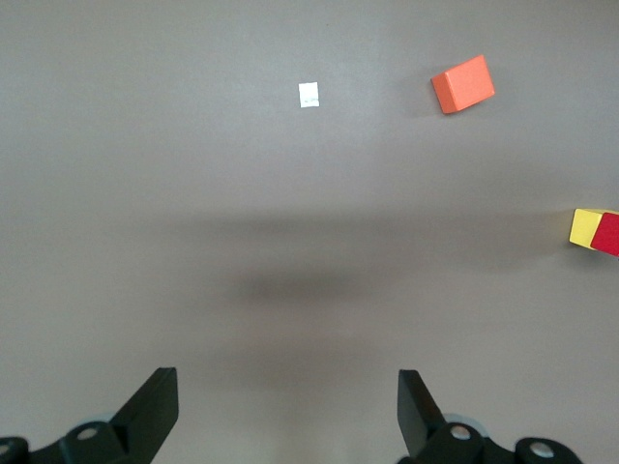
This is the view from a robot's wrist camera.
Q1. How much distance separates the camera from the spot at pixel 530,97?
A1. 0.500 m

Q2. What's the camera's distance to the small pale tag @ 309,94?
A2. 0.494 m

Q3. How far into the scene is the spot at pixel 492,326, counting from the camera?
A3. 0.585 m

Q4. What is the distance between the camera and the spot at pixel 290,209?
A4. 0.532 m

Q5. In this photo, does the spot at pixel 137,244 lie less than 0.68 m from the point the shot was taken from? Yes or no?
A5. Yes

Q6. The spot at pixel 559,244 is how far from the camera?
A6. 0.555 m

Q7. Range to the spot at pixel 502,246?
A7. 0.553 m

